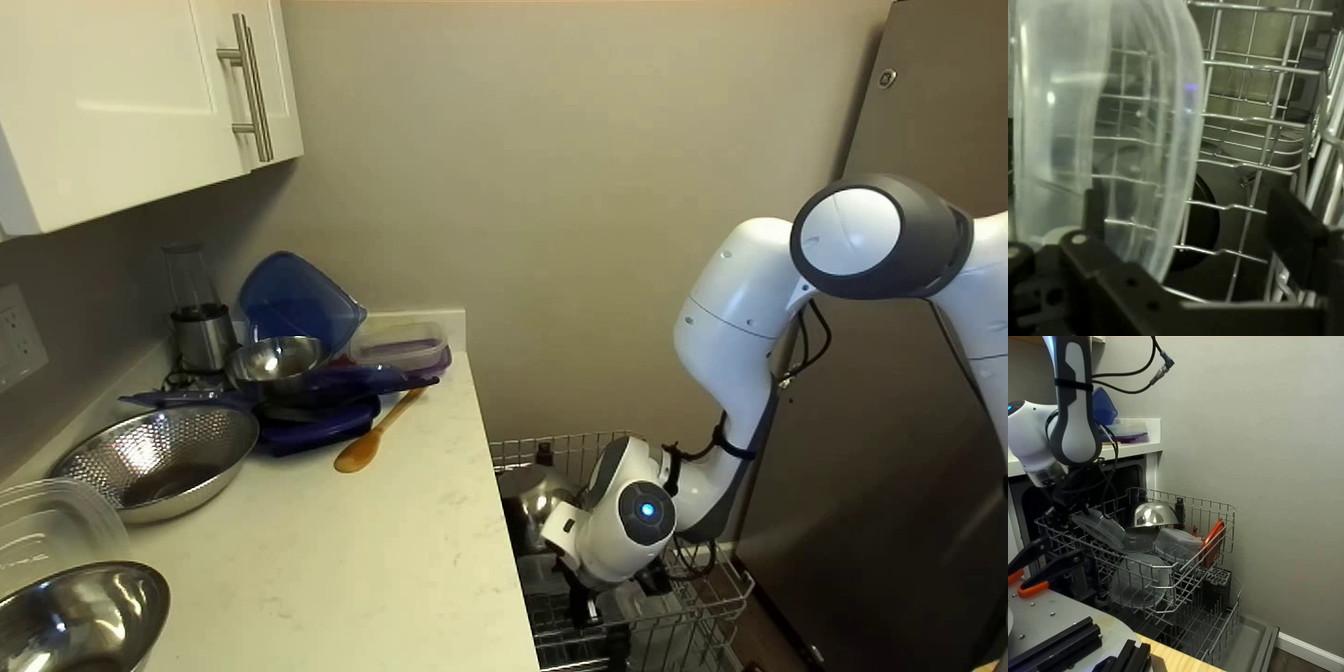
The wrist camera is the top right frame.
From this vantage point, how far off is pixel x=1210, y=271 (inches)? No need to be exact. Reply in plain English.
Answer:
Roughly 15 inches.
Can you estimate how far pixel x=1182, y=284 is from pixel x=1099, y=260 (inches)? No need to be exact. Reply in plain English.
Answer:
The distance is about 11 inches.
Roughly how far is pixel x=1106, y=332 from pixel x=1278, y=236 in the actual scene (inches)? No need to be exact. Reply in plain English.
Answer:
It's about 3 inches.
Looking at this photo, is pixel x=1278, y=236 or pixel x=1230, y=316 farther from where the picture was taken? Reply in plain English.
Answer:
Pixel x=1278, y=236 is the more distant one.
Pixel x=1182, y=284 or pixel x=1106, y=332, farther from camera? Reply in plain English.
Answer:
Pixel x=1182, y=284 is deeper.
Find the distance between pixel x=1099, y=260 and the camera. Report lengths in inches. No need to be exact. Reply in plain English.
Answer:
The depth is 4 inches.
